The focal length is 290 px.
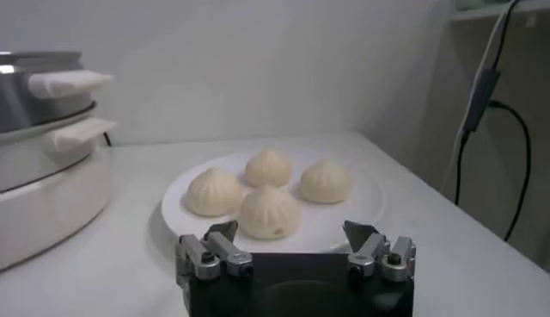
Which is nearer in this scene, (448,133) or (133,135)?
(133,135)

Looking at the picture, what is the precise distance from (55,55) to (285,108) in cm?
49.2

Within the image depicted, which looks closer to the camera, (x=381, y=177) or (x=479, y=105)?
(x=381, y=177)

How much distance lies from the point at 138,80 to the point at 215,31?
0.703 ft

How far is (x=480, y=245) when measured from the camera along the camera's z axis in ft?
1.112

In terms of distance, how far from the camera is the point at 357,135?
0.748 m

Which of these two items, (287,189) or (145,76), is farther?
(145,76)

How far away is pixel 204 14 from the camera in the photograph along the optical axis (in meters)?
0.628

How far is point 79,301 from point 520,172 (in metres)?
1.146

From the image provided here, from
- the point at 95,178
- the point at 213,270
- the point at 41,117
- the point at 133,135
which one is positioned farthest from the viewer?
the point at 133,135

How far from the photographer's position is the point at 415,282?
0.284 meters

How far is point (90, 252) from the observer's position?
335 mm

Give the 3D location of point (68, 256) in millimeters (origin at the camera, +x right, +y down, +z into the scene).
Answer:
(-245, 110, 330)

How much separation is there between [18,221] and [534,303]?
0.524m

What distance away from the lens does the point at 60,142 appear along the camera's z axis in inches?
12.51

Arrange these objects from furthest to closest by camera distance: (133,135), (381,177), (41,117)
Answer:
(133,135) > (381,177) > (41,117)

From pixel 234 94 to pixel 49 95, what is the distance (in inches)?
17.03

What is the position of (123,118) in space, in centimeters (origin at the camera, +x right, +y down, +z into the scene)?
(-38.1, -10.6, 69.7)

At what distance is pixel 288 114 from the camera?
73.7 centimetres

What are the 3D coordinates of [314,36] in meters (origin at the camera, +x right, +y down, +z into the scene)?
(0.085, -0.295, 0.670)

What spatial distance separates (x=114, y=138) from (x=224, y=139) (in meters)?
0.274

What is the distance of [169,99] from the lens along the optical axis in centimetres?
69.1

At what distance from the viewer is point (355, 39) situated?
2.240 ft
